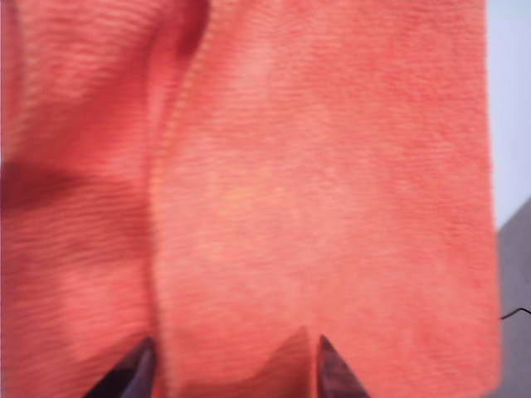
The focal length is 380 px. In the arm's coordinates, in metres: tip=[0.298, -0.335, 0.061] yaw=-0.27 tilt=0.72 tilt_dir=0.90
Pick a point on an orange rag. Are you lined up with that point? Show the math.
Orange rag: at (241, 180)
Spot straight below the gripper: (228, 343)
Offset right in the picture ≈ 0.003 m
Offset up in the picture ≈ 0.045 m
Picture right, in the arm's axes = (cos(yaw), sin(yaw)) = (cos(-0.27), sin(-0.27)) = (0.964, -0.267)
Picture up, in the arm's axes = (-sin(yaw), cos(yaw)) = (0.267, 0.964)
Move = offset right × picture right + offset up × picture up = 0.003 × (0.964, -0.267) + 0.045 × (0.267, 0.964) = (0.015, 0.043) m
Goal = tip + move = (0.298, -0.335) + (0.015, 0.043) = (0.313, -0.292) m
Distance to move = √(0.015² + 0.043²) = 0.046 m
Lined up (within 0.02 m)? 0.046 ≥ 0.02, so no
